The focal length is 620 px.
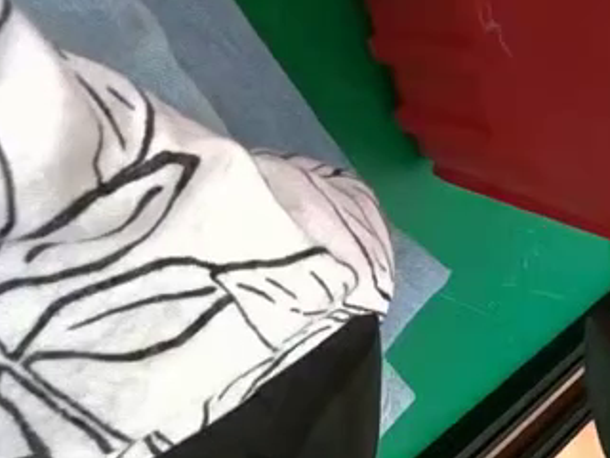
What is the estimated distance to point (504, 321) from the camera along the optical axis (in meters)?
0.348

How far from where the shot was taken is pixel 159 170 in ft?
0.400

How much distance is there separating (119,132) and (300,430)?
7.3 cm

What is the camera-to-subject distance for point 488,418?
0.349 meters

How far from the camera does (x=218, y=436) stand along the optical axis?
6.6 centimetres

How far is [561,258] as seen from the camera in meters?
0.364

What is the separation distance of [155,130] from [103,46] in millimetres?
32

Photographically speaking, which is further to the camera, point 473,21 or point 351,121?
point 351,121

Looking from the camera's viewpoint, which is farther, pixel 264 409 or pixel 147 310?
pixel 147 310

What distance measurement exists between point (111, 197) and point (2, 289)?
0.078 ft

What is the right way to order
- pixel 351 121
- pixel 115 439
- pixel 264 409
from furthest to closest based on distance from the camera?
pixel 351 121 → pixel 115 439 → pixel 264 409

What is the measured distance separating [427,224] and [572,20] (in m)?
0.152

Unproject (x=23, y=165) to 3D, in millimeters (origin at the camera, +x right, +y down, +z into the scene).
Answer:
(-43, -10, 107)

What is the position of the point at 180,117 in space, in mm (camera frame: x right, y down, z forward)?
(-24, -22, 130)

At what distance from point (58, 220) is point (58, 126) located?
0.61 inches

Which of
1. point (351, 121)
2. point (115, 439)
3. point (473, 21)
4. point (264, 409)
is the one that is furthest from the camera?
point (351, 121)

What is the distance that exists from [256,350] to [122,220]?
38 mm

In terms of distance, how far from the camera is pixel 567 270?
0.372m

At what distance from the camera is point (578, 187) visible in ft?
0.615

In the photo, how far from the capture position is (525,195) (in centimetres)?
21.9

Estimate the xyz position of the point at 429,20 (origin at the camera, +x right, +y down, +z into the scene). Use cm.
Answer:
(4.3, -7.1, 20.7)

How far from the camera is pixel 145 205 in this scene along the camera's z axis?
121mm

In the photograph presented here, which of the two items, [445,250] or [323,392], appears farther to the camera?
[445,250]
